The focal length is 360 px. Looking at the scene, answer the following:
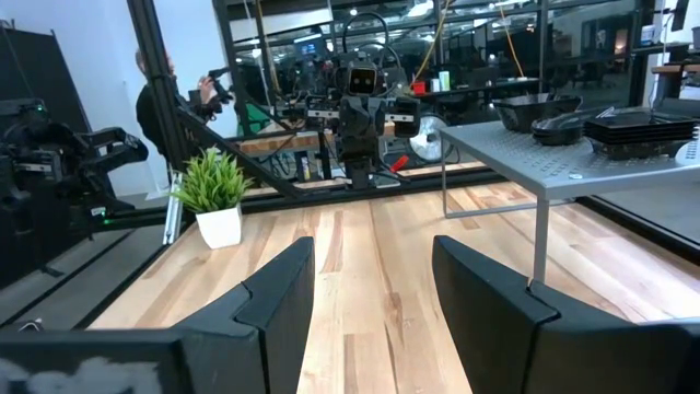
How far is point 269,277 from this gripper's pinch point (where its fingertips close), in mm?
43

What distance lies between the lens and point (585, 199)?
1.945 ft

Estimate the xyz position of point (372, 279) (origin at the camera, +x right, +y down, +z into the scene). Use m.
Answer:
(0.032, 0.110, 0.461)

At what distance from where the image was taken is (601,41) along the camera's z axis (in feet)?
12.59

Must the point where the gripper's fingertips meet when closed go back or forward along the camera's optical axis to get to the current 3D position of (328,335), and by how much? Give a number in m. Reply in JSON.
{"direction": "forward", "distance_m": 0.259}

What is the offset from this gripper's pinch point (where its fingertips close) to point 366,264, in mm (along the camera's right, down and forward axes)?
(16, 79, 390)

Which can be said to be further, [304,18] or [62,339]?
[304,18]

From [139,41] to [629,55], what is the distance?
467.7 cm

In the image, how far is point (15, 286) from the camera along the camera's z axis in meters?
2.35

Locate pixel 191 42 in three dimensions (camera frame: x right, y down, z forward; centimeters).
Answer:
(-154.3, -151.0, 349.5)

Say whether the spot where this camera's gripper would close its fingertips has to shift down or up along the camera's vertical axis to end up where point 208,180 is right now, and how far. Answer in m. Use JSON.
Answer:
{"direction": "up", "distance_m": 0.042}

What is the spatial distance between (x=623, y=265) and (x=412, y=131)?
338mm

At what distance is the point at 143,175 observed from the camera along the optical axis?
3865 millimetres

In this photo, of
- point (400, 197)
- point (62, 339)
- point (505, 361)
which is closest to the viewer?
point (62, 339)

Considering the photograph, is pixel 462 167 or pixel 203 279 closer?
pixel 203 279

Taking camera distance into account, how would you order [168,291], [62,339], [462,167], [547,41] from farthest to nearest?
[547,41]
[462,167]
[168,291]
[62,339]

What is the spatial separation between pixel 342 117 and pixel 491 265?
49.3 cm

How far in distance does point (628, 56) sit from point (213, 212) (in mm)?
4698

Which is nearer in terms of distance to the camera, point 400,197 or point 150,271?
point 150,271

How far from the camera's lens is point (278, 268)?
0.266 feet

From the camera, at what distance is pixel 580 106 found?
1.471ft

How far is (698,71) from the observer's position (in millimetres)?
2760

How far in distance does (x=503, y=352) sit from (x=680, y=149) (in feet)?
1.21

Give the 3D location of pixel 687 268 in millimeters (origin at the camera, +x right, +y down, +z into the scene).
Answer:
(379, 83, 393)

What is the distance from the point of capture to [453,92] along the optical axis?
425.2 centimetres

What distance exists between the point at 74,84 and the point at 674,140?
415.6 centimetres

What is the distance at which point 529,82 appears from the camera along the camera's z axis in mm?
4227
